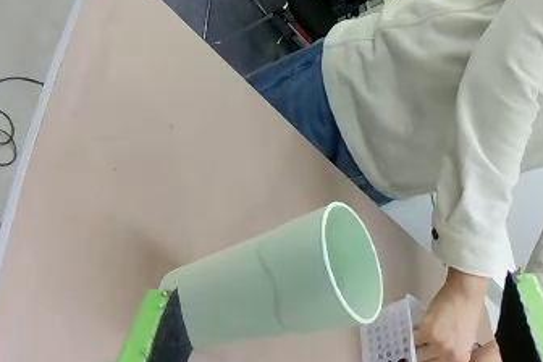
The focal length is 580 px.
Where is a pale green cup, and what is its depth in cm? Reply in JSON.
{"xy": [306, 277], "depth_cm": 37.3}
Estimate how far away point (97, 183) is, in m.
0.43
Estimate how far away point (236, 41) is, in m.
2.60
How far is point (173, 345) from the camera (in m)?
0.13
